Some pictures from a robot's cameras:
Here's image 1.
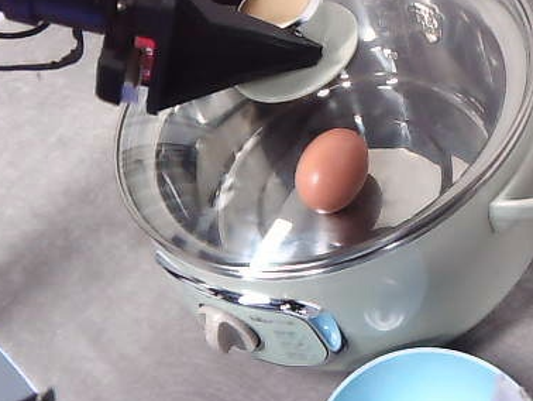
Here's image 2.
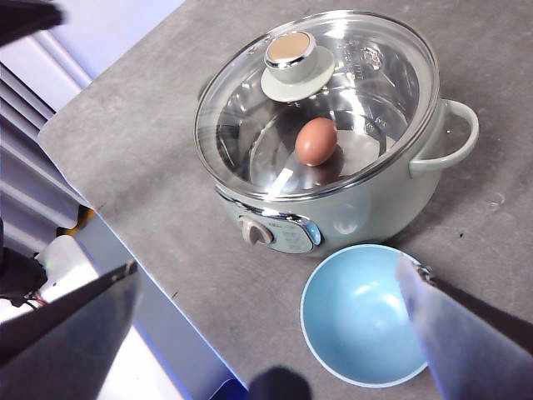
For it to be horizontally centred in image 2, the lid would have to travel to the left.
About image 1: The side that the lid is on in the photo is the right.
